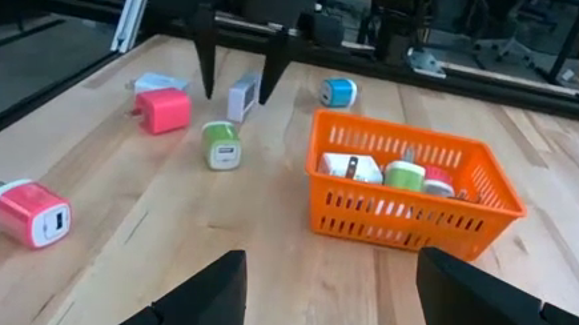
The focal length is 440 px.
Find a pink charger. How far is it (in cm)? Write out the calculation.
Location: (163, 104)
Opposite edges: (141, 114), (190, 107)
Size in pixels = sqrt((190 - 141)^2 + (114 - 107)^2) = 49 px
Real size: about 4.5 cm
Distance = focal length * real size / size in pixels = 440 * 4.5 / 49 = 40.4 cm
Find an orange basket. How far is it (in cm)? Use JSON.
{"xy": [361, 211], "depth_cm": 30.5}
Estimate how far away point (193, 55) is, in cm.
61.1
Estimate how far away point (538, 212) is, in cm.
41.5
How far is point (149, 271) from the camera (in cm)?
27.0
